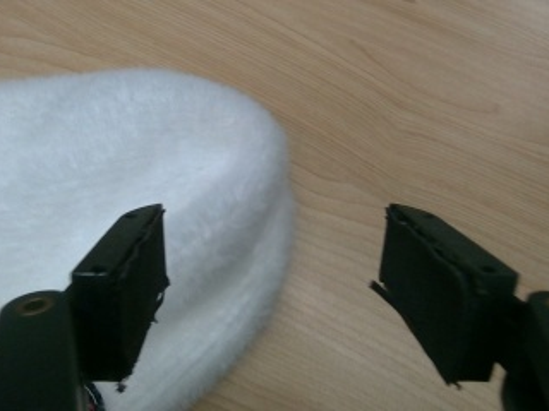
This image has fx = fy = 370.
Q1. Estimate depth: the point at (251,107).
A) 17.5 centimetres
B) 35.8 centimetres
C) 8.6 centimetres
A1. A

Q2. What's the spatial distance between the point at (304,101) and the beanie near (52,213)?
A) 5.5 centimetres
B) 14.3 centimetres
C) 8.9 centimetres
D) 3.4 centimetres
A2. B

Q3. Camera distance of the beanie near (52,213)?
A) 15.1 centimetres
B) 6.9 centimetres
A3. A

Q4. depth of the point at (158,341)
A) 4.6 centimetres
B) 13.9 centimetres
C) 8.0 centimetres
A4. B

